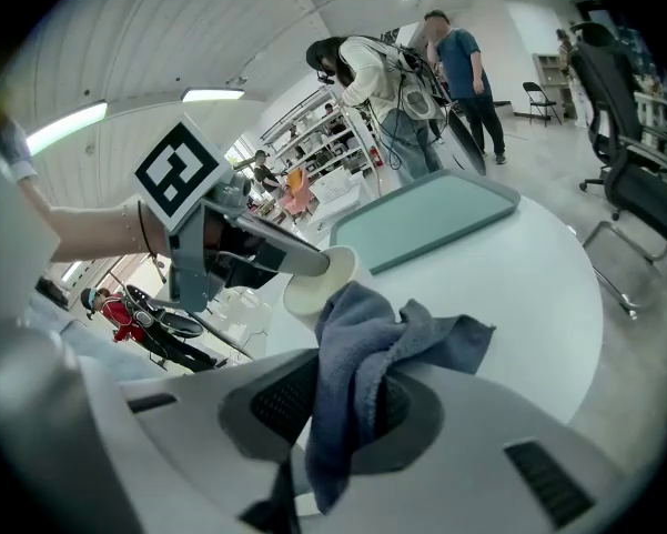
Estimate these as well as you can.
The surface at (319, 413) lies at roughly eight centimetres from the camera.
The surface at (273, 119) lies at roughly three hundred four centimetres from the camera.
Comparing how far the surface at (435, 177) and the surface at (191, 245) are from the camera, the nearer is the surface at (191, 245).
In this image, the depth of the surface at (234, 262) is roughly fourteen centimetres.
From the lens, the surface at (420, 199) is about thirty-two centimetres away.
